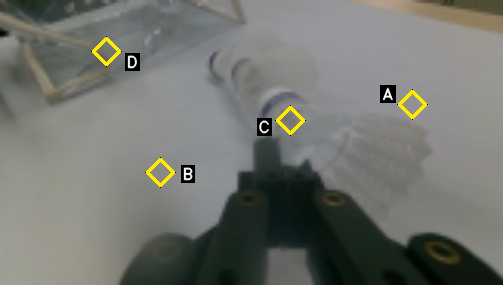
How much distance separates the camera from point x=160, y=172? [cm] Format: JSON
{"answer_cm": 18.2}
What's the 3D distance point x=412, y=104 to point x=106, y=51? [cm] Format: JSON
{"answer_cm": 34.6}
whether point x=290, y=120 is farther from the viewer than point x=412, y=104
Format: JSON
{"answer": false}
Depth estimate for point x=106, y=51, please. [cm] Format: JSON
{"answer_cm": 32.5}
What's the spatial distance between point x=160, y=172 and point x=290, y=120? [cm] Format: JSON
{"answer_cm": 10.4}
